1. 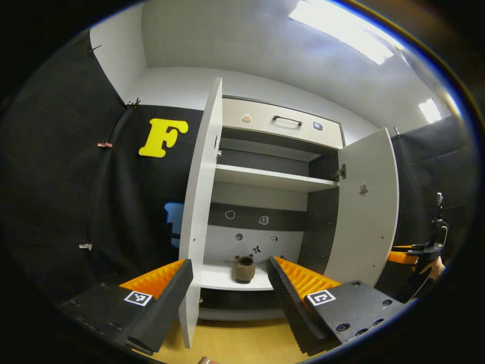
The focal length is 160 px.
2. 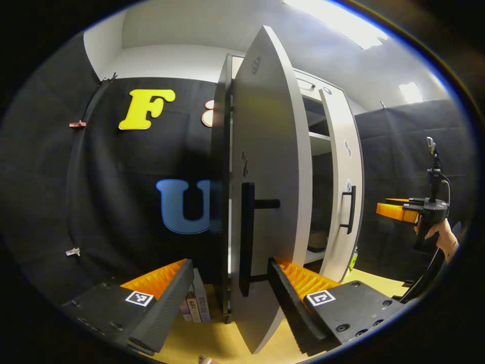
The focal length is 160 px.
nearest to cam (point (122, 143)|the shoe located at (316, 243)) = The shoe located at (316, 243)
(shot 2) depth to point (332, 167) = 64 centimetres
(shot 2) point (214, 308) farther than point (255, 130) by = 20 centimetres
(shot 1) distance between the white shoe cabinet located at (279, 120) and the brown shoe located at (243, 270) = 63 centimetres
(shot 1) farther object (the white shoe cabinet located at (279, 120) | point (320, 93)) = Point (320, 93)
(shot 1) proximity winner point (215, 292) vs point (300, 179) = Point (300, 179)
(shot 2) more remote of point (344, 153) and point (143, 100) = Point (143, 100)
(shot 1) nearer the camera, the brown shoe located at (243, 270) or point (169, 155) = The brown shoe located at (243, 270)
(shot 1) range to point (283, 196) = 78 centimetres
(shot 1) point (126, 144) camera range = 79 centimetres
